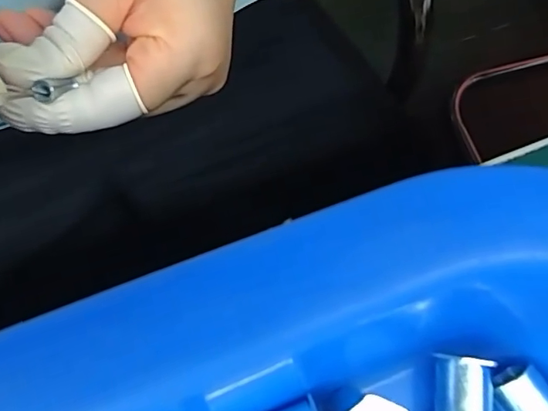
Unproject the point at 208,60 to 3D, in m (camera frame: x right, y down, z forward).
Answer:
(-0.025, -0.054, 0.174)

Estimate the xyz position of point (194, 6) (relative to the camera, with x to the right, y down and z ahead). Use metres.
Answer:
(-0.029, -0.072, 0.168)

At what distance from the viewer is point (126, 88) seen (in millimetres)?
169

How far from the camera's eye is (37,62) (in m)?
0.17

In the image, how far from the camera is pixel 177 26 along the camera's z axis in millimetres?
166

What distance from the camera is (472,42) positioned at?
1.20m

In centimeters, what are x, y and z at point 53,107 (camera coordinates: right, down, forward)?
(-7.8, -3.5, 16.7)

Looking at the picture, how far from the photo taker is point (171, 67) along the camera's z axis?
0.17 m

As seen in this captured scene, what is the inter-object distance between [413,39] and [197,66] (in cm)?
29.6

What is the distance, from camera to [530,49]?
3.586 ft

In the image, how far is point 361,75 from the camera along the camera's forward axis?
431mm

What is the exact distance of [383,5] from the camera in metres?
0.77

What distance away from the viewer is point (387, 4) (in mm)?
769
